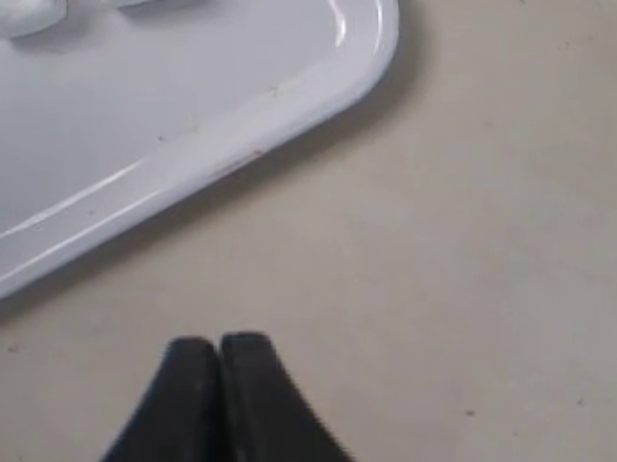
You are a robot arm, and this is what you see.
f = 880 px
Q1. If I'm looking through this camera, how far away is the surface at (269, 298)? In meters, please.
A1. 0.293 m or so.

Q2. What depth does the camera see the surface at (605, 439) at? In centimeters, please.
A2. Close to 28.4 cm.

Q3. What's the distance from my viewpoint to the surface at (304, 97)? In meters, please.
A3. Estimated at 0.299 m.

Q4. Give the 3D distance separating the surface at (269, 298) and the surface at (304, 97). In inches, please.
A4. Just about 2.7 in.

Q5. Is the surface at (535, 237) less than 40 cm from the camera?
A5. yes

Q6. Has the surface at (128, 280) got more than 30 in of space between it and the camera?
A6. no

